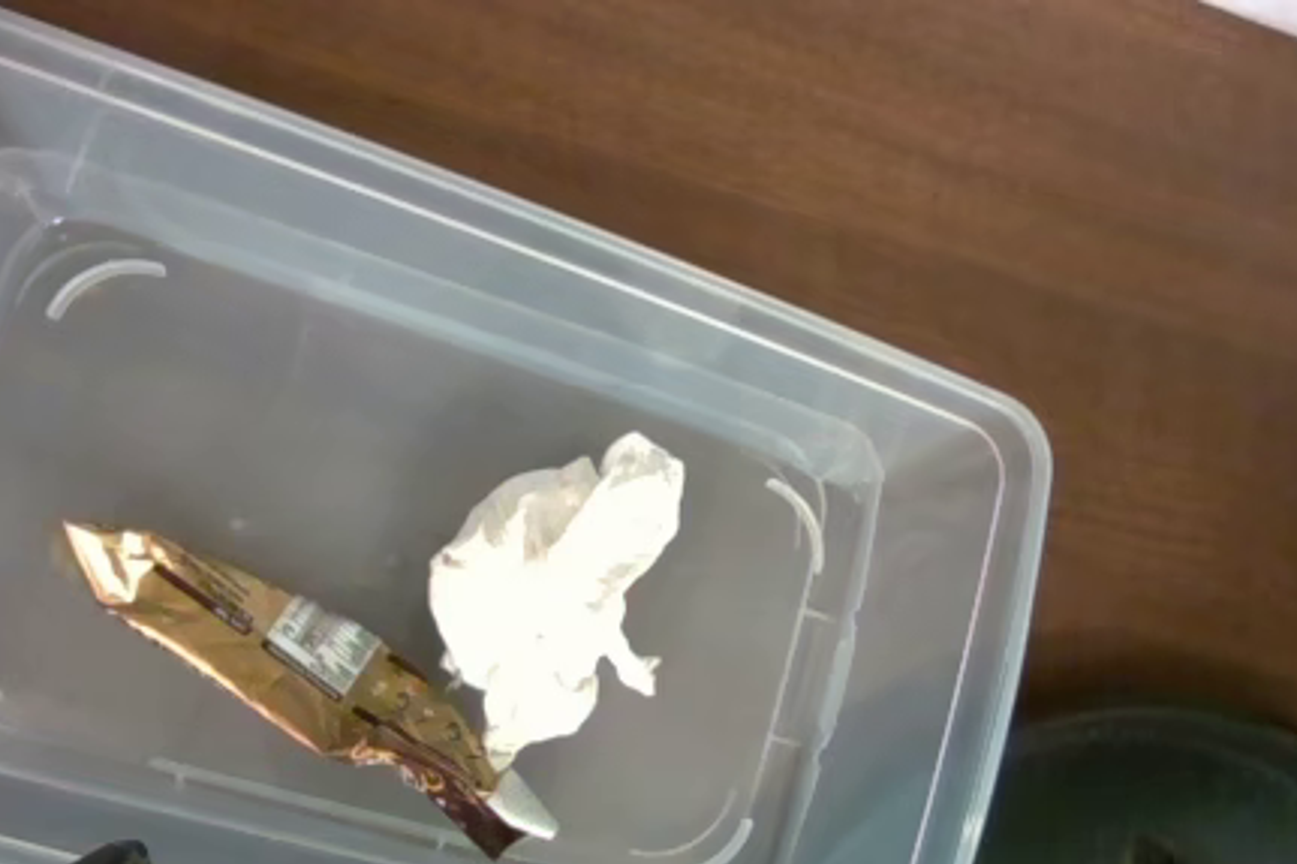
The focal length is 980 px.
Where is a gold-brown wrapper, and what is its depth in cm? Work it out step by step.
Pixel: (293, 657)
Edges: (66, 526), (497, 785)
Size in the image = sqrt((497 - 66)^2 + (785 - 526)^2) = 503 px
Physical size: about 14.5 cm
Depth = focal length * physical size / size in the image = 980 * 14.5 / 503 = 28.3 cm
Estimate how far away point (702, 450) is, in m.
0.36
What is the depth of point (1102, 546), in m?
0.40
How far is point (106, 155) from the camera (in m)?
0.29
